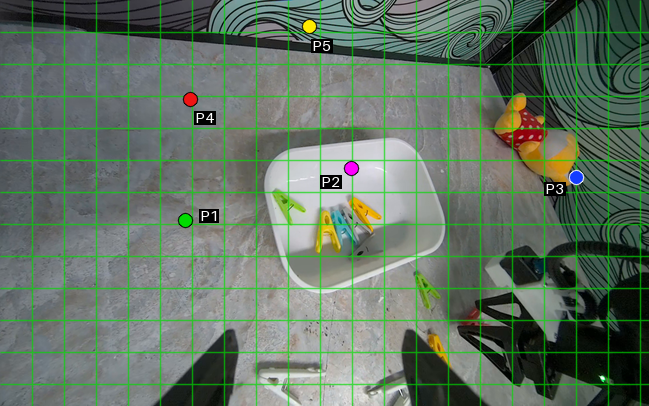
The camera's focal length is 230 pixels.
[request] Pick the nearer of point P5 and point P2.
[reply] Point P2.
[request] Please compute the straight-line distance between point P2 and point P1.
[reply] 24.5 cm.
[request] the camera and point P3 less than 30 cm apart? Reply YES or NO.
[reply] NO.
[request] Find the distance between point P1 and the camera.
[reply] 27.8 cm.
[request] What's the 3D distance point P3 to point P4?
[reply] 84.4 cm.
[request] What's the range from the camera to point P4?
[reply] 32.3 cm.
